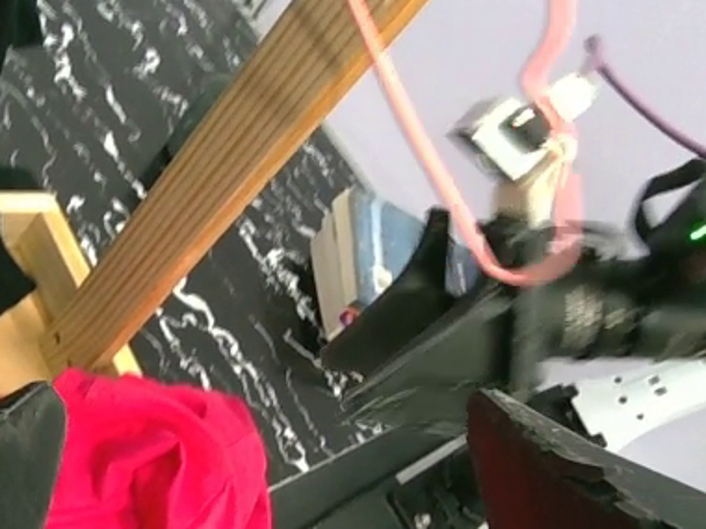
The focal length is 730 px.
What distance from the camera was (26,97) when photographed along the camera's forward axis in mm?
646

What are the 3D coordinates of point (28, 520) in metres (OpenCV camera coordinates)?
(-0.056, 0.045, 0.119)

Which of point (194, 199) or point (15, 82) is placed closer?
point (194, 199)

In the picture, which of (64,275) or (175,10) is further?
(175,10)

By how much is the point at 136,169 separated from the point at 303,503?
35.0 centimetres

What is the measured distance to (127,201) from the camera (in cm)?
65.0

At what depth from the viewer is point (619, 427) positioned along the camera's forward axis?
60.3 cm

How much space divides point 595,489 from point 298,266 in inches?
26.80

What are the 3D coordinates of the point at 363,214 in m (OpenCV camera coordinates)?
(0.009, -0.051, 0.753)

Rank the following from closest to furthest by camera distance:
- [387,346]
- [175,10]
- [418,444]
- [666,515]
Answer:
[666,515] < [387,346] < [418,444] < [175,10]

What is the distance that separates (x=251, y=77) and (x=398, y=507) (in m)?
0.420

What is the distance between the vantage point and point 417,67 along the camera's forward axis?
1.028 m

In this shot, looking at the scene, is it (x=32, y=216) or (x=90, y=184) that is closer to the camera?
(x=32, y=216)

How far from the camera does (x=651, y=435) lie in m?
0.900

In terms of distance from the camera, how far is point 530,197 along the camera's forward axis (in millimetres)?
373

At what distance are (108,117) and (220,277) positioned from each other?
0.201 meters

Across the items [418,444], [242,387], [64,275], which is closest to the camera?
[64,275]

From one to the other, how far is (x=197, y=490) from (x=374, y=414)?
115 millimetres

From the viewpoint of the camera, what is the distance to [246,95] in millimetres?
358

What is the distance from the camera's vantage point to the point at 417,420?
35.5cm

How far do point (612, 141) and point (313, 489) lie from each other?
1.842 ft

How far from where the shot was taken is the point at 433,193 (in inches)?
40.37

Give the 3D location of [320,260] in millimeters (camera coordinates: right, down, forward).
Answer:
(-35, -3, 756)
